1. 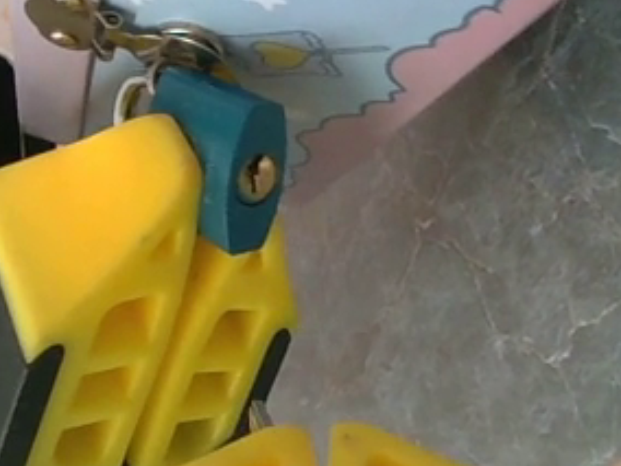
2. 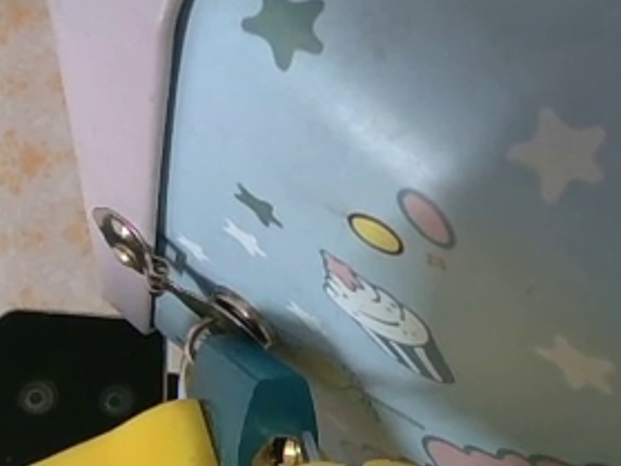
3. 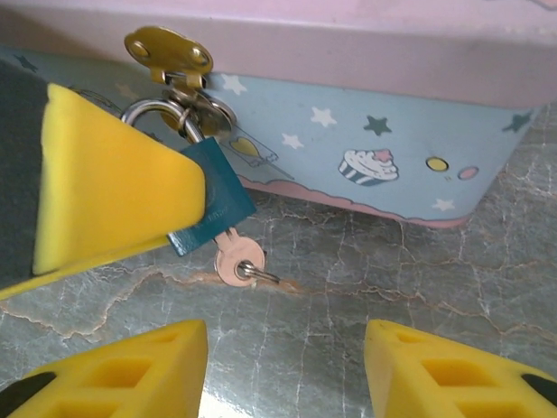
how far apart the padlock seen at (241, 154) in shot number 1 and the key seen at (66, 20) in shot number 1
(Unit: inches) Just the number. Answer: 1.5
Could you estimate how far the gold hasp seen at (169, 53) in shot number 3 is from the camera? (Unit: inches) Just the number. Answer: 3.2
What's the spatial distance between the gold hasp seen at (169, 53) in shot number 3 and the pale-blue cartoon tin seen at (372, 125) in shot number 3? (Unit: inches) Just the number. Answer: 2.0
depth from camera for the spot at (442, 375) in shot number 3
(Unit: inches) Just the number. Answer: 2.9
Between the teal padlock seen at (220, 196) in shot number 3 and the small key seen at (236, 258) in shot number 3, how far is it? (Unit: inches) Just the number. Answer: 0.7
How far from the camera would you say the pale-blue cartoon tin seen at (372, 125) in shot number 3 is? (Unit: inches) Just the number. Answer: 3.3
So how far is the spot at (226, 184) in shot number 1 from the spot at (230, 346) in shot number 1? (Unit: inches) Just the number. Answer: 1.5
